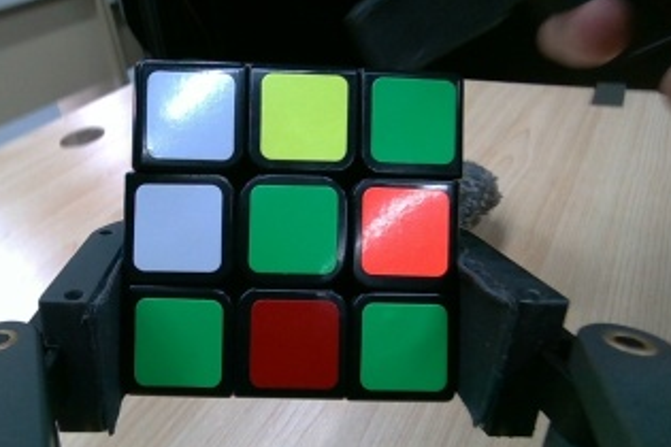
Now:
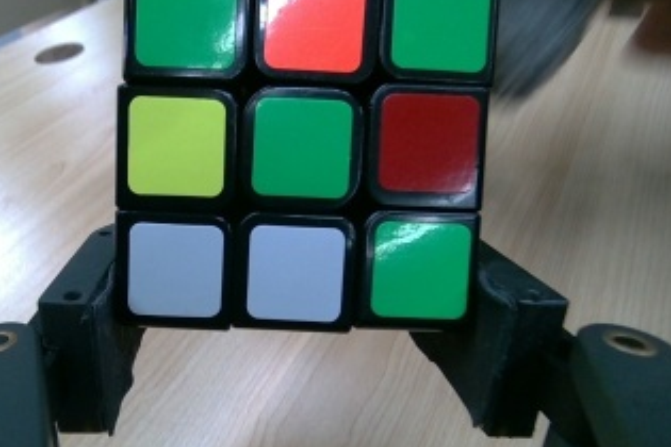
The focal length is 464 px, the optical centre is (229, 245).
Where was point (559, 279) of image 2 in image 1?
hidden
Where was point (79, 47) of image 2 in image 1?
[101, 131]
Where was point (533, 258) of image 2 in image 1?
hidden
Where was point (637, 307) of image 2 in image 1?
hidden
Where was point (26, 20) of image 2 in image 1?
[61, 94]
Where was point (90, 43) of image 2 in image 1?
[111, 127]
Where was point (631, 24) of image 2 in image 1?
[614, 109]
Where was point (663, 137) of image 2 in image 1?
[641, 221]
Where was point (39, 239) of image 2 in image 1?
hidden
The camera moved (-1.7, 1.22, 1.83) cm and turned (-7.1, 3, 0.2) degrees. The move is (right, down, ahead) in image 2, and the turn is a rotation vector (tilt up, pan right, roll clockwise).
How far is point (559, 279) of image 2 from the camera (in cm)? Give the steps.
Match in image 1: hidden, so can't triangulate
Depth ≈ 19.4 cm
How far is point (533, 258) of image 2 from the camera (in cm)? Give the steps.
Match in image 1: hidden, so can't triangulate
Depth ≈ 20.3 cm
